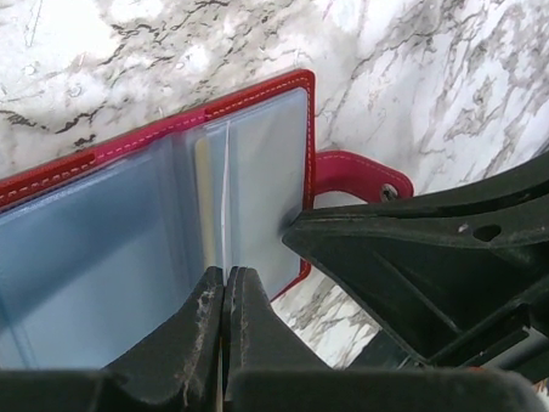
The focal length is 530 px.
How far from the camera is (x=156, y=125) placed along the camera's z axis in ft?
0.548

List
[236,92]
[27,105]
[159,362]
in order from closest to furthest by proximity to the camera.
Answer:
[159,362]
[27,105]
[236,92]

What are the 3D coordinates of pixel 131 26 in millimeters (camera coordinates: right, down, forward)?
(-41, -52, 151)

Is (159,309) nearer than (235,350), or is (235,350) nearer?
(235,350)

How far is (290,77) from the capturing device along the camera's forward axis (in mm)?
207

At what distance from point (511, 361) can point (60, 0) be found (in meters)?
0.190

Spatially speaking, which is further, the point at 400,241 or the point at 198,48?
the point at 400,241

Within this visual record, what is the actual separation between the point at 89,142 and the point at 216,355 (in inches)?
3.50

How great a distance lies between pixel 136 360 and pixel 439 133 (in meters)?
0.294

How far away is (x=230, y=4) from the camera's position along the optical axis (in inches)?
6.93

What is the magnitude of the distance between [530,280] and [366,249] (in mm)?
59

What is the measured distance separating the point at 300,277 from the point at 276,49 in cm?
11.1

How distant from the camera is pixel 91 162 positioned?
153 mm

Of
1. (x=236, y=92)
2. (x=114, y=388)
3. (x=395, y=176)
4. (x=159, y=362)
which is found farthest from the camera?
(x=395, y=176)

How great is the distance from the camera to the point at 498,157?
1.446 ft

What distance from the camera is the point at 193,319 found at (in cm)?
10.1

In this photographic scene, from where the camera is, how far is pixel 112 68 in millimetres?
151

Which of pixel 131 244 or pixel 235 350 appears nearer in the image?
pixel 235 350

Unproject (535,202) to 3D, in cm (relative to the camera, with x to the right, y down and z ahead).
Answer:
(9.0, -0.1, 18.4)

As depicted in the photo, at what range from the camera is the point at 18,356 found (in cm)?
15.2

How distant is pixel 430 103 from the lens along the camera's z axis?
31.4 centimetres

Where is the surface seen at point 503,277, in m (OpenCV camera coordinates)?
(0.082, 0.026, 0.191)
